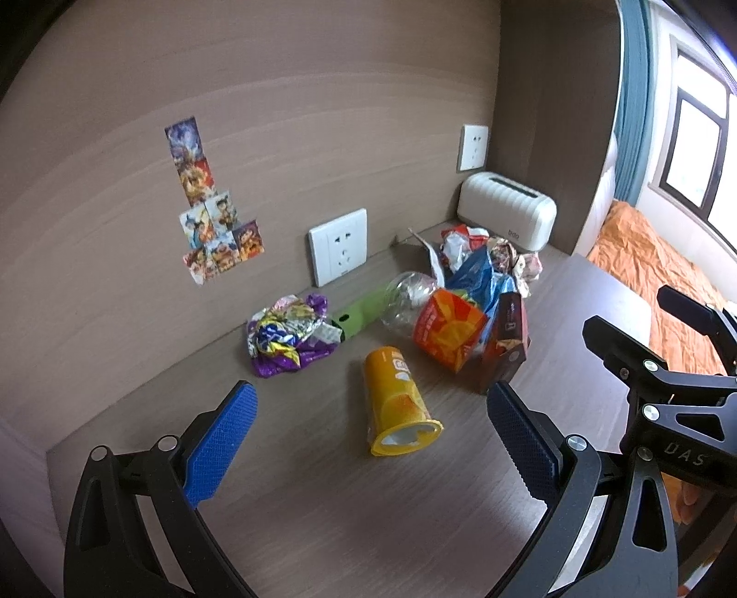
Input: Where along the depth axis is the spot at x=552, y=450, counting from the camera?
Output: The spot at x=552, y=450 sits about 0.061 m away.
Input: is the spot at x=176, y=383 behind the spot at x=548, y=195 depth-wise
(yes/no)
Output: No
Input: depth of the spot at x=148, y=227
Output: The spot at x=148, y=227 sits about 0.192 m away.
